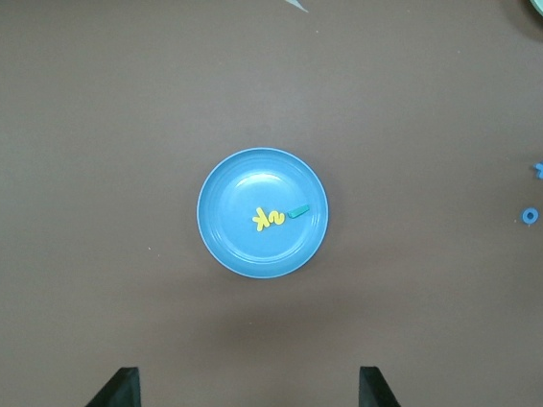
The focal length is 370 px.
remaining stroke from the jaw tips to the blue plate at <257, 242>: 17 in
